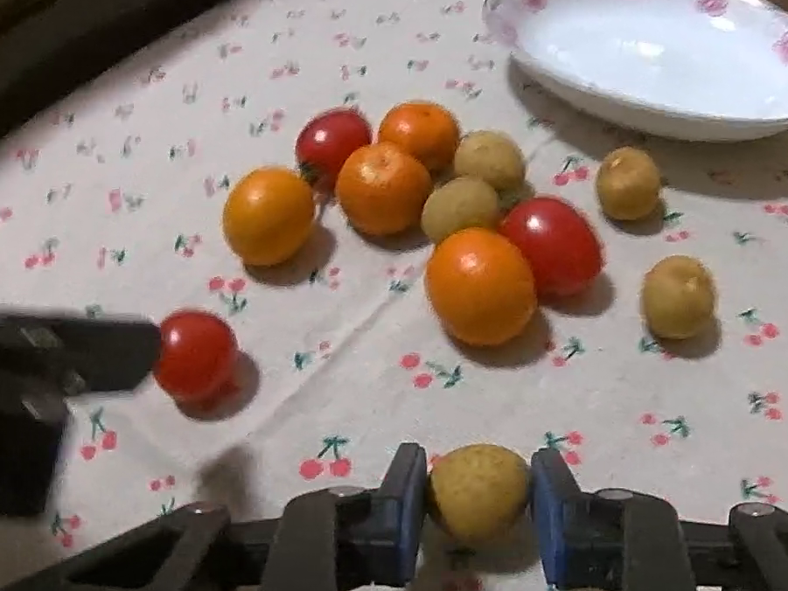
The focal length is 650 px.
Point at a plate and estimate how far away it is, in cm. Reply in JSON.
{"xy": [655, 48], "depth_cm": 32.7}
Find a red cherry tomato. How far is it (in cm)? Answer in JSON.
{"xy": [558, 242], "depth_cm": 20.4}
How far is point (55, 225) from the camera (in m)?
0.233
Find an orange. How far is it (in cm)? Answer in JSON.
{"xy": [480, 289], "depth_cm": 18.9}
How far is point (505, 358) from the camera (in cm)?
20.3
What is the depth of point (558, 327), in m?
0.211
